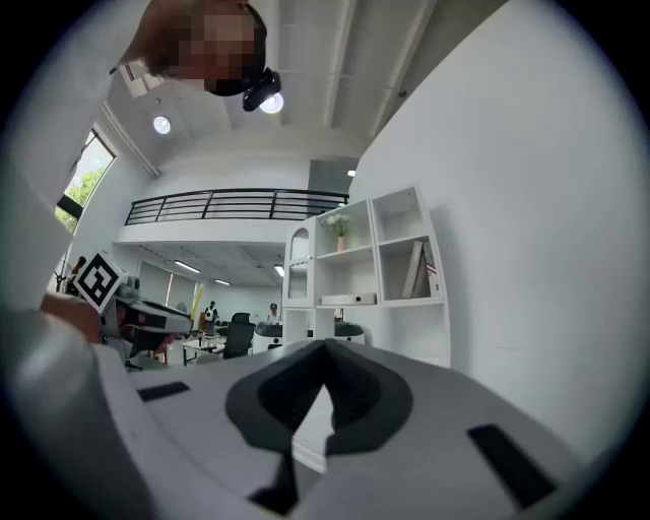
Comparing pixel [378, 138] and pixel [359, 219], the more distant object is pixel [378, 138].
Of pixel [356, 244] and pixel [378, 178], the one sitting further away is pixel [378, 178].
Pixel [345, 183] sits 12.5 ft from the camera.
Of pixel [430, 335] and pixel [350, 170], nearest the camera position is pixel [430, 335].
